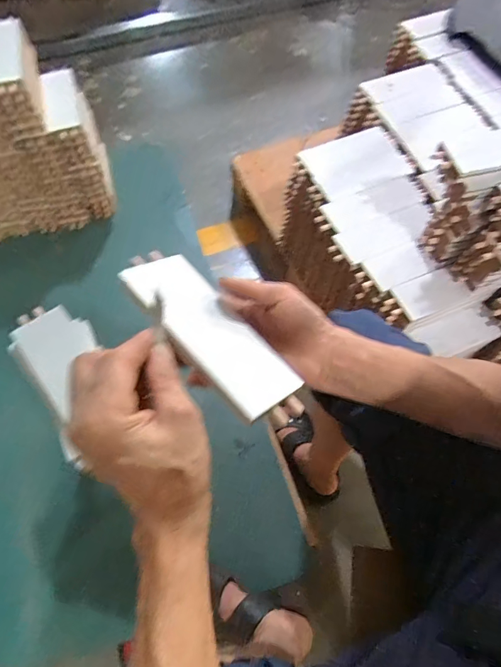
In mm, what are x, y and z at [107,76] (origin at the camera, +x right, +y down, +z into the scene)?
(-464, -794, 1488)

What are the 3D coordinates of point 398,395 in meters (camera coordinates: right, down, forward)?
(0.141, 0.065, 0.364)

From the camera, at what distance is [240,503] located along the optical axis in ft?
2.28

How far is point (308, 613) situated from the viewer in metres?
0.67

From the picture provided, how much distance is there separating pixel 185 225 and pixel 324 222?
492 mm

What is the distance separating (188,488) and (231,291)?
198 mm

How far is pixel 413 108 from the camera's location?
0.89 m

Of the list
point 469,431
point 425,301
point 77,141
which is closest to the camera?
point 469,431

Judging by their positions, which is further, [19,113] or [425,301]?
[19,113]

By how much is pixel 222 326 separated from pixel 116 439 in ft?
0.53

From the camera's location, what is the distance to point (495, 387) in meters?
0.36

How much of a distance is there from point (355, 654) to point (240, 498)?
41.1 centimetres

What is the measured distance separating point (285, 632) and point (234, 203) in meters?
1.05

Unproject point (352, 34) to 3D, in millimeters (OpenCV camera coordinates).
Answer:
(377, -1036, 1686)

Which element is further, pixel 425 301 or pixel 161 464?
pixel 425 301

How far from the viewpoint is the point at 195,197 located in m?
1.24

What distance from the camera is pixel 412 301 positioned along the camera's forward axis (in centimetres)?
63.0

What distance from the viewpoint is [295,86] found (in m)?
1.65

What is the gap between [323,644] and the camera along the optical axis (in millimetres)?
634

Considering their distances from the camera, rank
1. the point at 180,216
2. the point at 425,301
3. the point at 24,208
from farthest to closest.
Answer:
the point at 180,216
the point at 24,208
the point at 425,301

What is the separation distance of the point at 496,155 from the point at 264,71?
97.1 centimetres

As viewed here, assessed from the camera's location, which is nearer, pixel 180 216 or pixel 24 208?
pixel 24 208

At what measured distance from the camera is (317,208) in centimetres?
74.7
